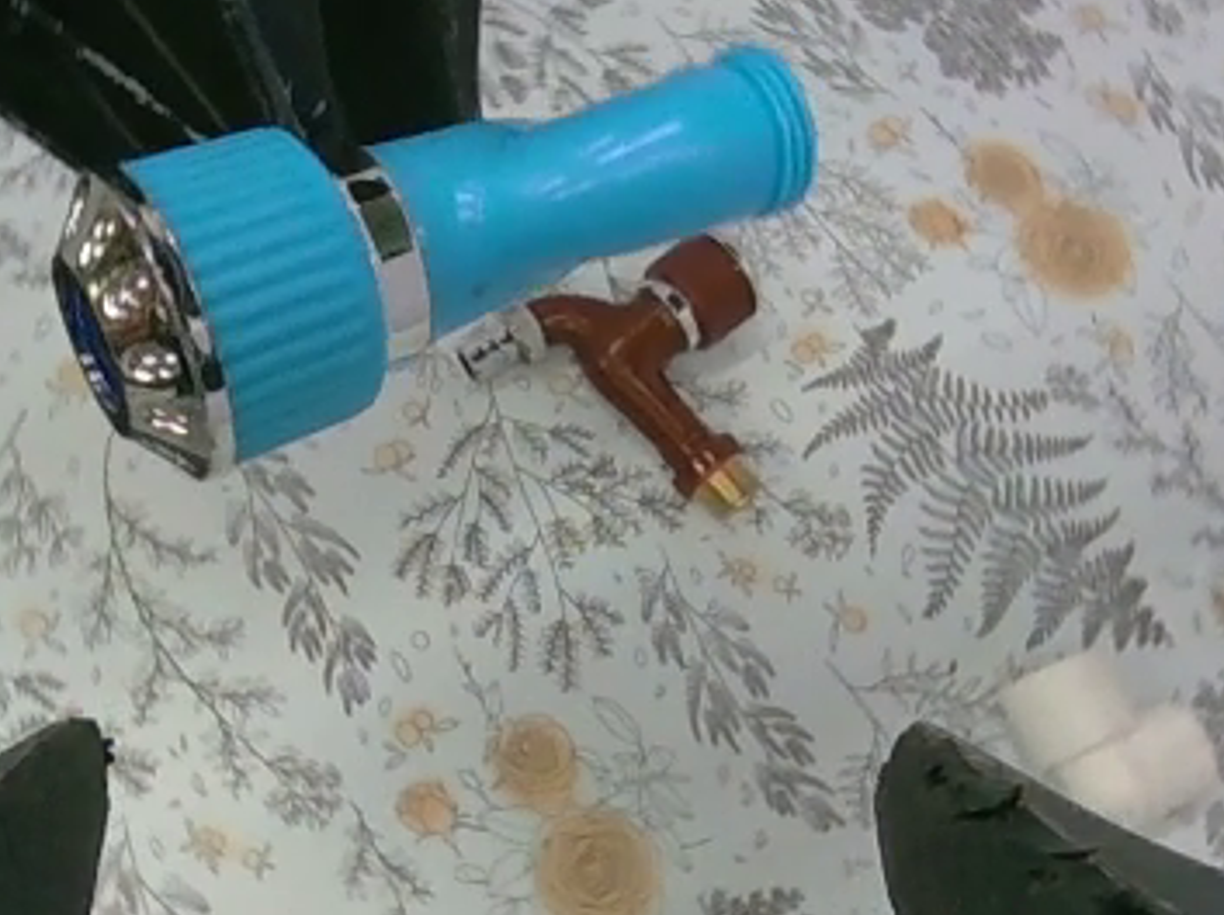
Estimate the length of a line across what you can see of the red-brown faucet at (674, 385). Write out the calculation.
Physical span ≈ 8.6 cm
Edges: (637, 289), (724, 512)
Span in pixels = sqrt((724 - 637)^2 + (512 - 289)^2) = 239 px
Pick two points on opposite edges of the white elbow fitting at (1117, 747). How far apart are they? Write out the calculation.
Physical span ≈ 6.8 cm
Edges: (1016, 683), (1201, 800)
Span in pixels = sqrt((1201 - 1016)^2 + (800 - 683)^2) = 219 px
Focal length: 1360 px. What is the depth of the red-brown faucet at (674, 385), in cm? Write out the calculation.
Depth = focal length * physical span / span in pixels = 1360 * 8.6 / 239 = 48.9 cm
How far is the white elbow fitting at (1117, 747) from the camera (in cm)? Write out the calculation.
Depth = focal length * physical span / span in pixels = 1360 * 6.8 / 219 = 42.2 cm
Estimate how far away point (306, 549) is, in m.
0.469
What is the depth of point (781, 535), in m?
0.483
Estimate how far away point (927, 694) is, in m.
0.467
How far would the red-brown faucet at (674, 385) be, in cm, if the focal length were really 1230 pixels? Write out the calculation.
Depth = focal length * physical span / span in pixels = 1230 * 8.6 / 239 = 44.3 cm
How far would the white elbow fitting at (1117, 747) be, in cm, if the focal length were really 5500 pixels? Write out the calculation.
Depth = focal length * physical span / span in pixels = 5500 * 6.8 / 219 = 170.8 cm
